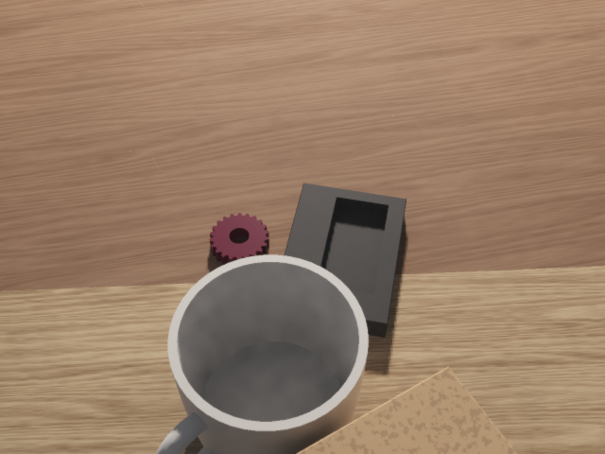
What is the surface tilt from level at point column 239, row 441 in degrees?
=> 89
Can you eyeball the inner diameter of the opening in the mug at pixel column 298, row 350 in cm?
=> 8.3
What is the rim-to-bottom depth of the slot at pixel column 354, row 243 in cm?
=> 0.9
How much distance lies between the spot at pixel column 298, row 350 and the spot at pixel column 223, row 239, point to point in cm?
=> 8.7
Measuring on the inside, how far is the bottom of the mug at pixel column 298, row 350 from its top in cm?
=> 7.2
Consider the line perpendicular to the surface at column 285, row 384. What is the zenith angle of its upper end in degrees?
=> 0
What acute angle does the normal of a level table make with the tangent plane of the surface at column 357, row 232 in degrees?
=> 90
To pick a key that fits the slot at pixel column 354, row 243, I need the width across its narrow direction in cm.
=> 3.3
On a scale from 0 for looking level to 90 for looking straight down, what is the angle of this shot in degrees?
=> 52
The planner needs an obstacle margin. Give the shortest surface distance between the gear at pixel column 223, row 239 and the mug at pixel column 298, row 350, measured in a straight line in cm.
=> 5.0
